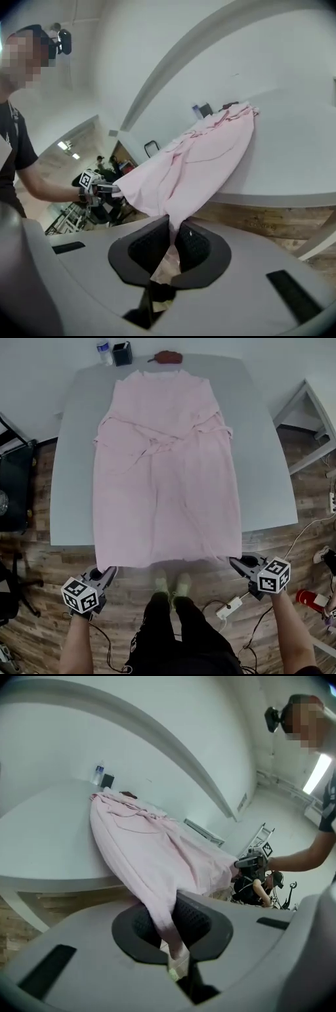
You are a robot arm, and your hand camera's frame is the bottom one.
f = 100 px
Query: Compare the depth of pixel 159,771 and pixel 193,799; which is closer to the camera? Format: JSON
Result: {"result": "pixel 159,771"}
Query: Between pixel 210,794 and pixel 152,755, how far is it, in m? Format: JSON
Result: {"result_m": 1.254}
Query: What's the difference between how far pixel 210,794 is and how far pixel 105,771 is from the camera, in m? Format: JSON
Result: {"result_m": 0.959}
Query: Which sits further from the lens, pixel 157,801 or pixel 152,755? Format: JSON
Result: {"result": "pixel 157,801"}
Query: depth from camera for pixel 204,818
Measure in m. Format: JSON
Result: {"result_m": 1.967}
